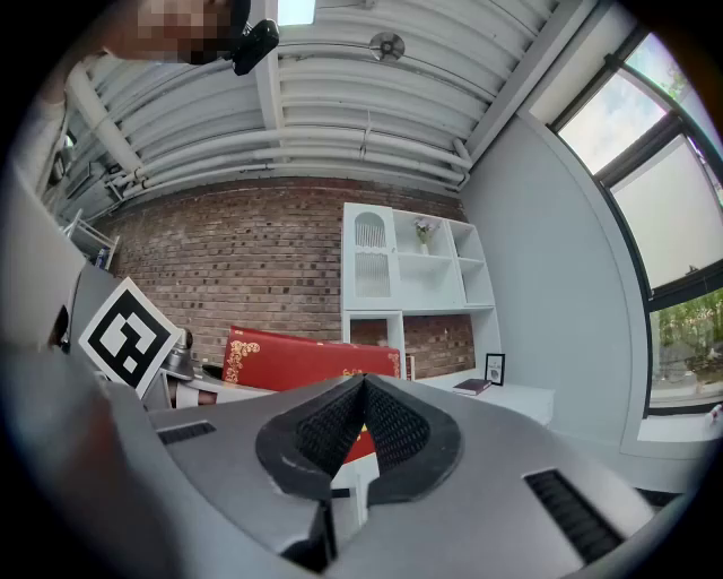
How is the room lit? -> Bright daylight comes in through the window on the right, and a ceiling light is on at the top.
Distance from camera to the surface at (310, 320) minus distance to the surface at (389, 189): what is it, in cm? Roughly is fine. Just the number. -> -45
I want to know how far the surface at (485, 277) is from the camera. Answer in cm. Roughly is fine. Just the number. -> 105
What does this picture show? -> It is a fisheye view from a gripper facing a red, gold-decorated object in a room with a brick wall and white shelves.
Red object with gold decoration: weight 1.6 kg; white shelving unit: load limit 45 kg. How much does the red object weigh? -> The red object weighs 1.6 kg.
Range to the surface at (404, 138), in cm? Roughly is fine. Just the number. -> 132
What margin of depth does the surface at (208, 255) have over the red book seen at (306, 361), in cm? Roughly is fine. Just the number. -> 88
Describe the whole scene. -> A gripper with dark, textured fingertips points into a room with a brick wall, a white shelving unit and a white ceiling with exposed pipes. A red object with gold decoration sits just beyond the gripper, and a black-and-white square marker is on the left. A large dark-framed window is on the right, and part of a person, with the face blurred, is at the top left.
